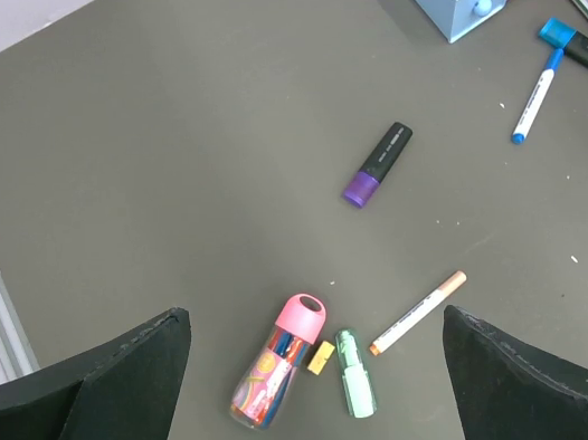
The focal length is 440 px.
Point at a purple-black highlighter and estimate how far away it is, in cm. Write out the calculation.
Position in the image: (376, 166)
Edges: (351, 203), (405, 125)
Span in the image = √((405 - 351)² + (203 - 125)²) = 95 px
Actual span ≈ 10.7 cm
Distance = focal length · actual span / span in the image = 440 · 10.7 / 95 = 49.6 cm
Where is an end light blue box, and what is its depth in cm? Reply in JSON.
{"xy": [455, 12], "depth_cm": 45.5}
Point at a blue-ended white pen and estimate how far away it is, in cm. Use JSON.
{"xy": [530, 113], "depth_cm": 47.6}
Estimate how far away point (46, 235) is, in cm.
49.6
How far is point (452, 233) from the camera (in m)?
0.462
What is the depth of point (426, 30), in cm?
51.3
